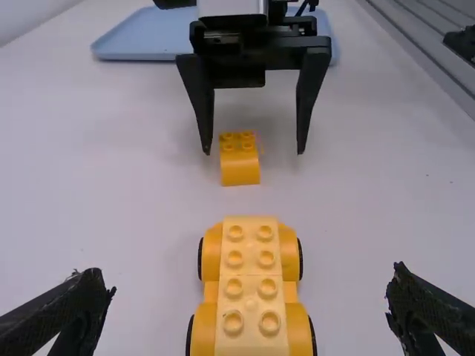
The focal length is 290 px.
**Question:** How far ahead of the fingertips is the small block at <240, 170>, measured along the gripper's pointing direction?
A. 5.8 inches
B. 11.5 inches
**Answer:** A.

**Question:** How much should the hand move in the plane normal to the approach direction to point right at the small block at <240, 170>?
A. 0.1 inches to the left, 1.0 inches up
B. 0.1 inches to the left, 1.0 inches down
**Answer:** B.

